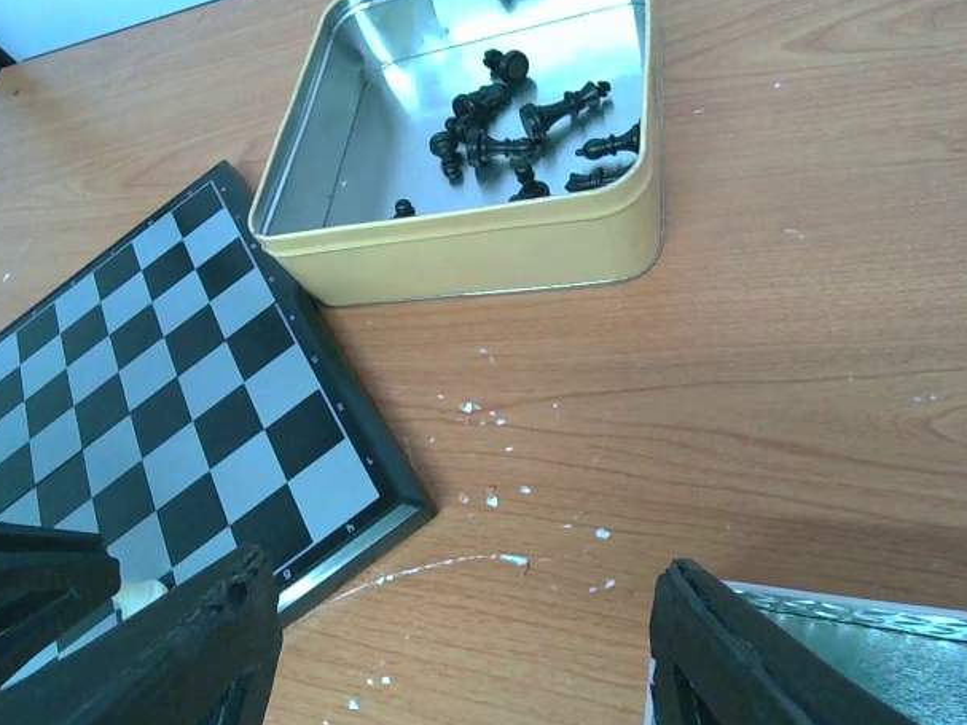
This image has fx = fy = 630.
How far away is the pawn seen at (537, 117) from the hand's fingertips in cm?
26.5 cm
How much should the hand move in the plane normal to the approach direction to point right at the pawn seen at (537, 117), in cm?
right: 3.3 cm / up: 4.1 cm
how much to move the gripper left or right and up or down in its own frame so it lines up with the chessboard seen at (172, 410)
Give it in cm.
left: 14.9 cm / down: 9.0 cm
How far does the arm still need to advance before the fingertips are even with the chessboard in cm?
19.4 cm
